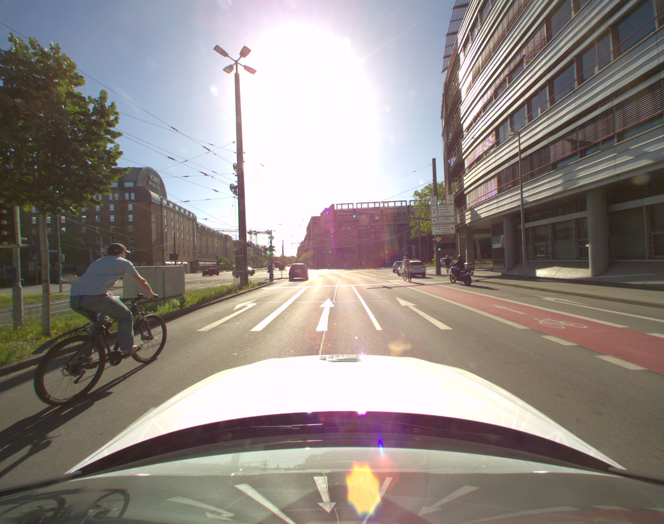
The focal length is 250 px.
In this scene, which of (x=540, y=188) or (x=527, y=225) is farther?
(x=527, y=225)

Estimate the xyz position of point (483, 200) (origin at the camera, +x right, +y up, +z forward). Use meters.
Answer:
(11.62, 4.67, 19.73)

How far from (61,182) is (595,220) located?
1867 centimetres

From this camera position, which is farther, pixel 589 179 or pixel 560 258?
pixel 560 258

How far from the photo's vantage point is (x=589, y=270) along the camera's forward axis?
11.9 m

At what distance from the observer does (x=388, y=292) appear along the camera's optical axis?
11951mm

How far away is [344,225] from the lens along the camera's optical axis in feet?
259

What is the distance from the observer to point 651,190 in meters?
9.94

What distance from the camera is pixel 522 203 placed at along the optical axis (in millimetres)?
14545

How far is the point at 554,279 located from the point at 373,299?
1099 cm

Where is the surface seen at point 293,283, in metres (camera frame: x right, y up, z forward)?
(-3.19, -1.68, 18.50)

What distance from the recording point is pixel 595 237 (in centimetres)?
1137

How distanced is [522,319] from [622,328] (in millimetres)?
1687

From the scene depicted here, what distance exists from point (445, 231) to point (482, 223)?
3.51 meters

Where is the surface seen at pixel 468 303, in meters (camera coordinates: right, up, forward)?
(4.50, -1.44, 8.48)

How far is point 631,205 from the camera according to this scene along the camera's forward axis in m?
10.4

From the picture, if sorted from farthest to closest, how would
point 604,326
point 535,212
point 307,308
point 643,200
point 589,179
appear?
1. point 535,212
2. point 589,179
3. point 643,200
4. point 307,308
5. point 604,326

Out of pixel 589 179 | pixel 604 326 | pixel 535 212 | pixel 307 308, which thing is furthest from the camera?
pixel 535 212

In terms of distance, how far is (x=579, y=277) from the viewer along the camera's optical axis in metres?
12.1

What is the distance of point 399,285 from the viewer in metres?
15.1

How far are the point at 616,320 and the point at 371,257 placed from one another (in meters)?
71.5

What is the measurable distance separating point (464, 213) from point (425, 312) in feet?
65.4

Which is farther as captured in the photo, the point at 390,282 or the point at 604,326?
the point at 390,282
